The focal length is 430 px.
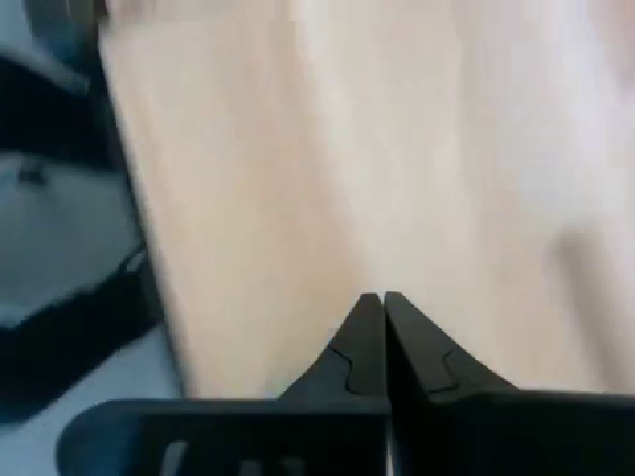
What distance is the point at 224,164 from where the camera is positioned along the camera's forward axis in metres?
0.235

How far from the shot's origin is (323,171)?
0.231 metres

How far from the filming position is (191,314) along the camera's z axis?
225 millimetres

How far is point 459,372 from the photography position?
6.5 centimetres

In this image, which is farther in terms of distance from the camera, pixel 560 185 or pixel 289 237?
pixel 560 185

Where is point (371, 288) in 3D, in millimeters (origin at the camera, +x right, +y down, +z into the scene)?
(28, 26, 222)

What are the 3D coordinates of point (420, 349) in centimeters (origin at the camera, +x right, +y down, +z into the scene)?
(1.8, 1.9, 7.3)

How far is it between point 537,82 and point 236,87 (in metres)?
0.195

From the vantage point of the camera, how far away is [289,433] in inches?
1.37

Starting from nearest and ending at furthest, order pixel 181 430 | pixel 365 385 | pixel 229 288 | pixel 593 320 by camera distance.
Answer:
pixel 181 430 → pixel 365 385 → pixel 229 288 → pixel 593 320

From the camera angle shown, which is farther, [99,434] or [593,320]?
[593,320]

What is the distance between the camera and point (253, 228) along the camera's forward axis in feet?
0.753

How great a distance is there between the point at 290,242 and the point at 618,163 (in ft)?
0.715

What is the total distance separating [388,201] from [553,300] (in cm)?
12.8

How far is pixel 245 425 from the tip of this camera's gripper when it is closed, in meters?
0.077

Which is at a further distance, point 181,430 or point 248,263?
point 248,263

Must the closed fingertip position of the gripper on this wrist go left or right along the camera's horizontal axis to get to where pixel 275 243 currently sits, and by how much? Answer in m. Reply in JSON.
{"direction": "left", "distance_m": 0.036}

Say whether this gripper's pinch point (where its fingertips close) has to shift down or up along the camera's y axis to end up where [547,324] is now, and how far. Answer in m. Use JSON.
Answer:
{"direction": "down", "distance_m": 0.034}

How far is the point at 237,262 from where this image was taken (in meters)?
0.227

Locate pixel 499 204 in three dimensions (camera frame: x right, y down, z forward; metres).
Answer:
(0.116, -0.021, 0.270)

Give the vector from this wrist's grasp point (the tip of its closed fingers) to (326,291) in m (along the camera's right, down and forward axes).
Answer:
(-0.009, 0.008, 0.114)

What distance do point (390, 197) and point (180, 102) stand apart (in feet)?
0.418

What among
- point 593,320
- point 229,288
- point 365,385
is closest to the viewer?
point 365,385

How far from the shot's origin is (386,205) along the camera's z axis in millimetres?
227

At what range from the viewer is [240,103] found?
23.8 centimetres

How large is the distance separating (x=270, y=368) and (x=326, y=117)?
5.35 inches

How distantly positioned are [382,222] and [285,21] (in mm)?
126
